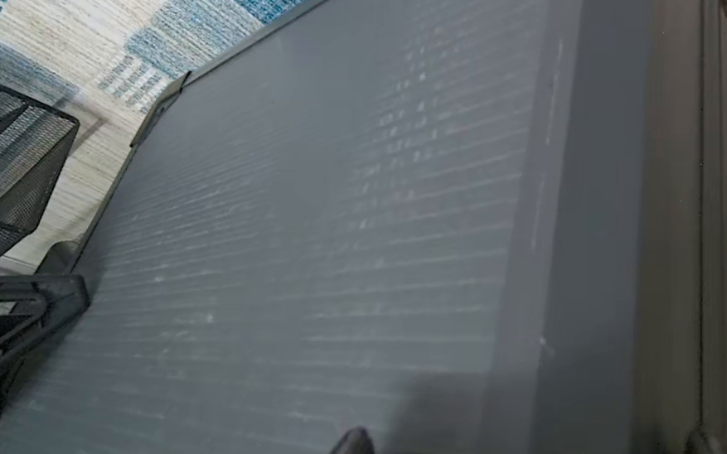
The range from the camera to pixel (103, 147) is seven hundred thirty-four millimetres.
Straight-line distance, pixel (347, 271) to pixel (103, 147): six hundred forty-nine millimetres.
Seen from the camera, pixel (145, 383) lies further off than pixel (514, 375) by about one hundred thirty-five millimetres.
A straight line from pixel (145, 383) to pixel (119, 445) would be eighteen millimetres long.
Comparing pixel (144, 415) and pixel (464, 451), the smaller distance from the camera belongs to pixel (464, 451).
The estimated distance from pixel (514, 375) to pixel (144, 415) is one hundred fifty-six millimetres.
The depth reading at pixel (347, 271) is one hundred fifty-five millimetres.
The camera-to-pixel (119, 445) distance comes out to two hundred twenty-two millimetres.
